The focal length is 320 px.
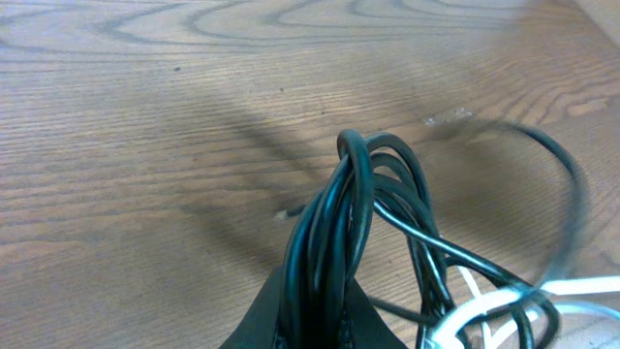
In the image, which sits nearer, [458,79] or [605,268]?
[605,268]

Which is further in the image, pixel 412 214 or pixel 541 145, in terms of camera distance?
pixel 541 145

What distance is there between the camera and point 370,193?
86mm

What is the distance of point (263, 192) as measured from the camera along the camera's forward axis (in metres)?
0.314

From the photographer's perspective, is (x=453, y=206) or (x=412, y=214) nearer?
(x=412, y=214)

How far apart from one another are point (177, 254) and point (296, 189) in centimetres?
12.6

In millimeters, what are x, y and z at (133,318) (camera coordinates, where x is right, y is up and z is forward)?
(-140, -111, 242)

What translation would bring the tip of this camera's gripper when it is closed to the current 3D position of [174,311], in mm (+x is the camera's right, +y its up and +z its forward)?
(-110, -76, 156)

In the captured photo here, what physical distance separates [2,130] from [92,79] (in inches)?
3.52

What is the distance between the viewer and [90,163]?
28.6 centimetres

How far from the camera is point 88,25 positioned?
35.2 cm

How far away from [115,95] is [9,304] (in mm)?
201

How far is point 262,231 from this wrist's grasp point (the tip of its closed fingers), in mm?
207

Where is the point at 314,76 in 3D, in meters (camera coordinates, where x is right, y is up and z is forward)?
(0.002, 0.126, 0.401)

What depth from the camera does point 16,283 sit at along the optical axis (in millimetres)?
235

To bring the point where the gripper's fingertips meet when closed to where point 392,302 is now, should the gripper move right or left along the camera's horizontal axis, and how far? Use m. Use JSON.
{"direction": "right", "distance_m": 0.076}

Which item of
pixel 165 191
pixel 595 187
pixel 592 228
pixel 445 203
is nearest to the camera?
pixel 165 191

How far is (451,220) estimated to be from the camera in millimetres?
353

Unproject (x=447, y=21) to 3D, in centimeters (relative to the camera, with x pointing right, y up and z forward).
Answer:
(22.9, 26.1, 53.2)

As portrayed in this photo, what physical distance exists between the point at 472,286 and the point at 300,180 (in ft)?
0.678

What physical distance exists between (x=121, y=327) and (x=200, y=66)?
0.274 metres

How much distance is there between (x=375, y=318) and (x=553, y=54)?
705mm

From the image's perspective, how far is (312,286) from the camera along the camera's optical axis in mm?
78

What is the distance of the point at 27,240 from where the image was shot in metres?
0.248

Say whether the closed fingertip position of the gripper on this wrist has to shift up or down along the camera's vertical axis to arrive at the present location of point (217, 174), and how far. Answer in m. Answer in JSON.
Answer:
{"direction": "up", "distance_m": 0.035}

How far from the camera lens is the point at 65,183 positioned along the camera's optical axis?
273 mm

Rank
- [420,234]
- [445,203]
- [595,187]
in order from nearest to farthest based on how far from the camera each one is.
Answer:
[420,234] < [445,203] < [595,187]
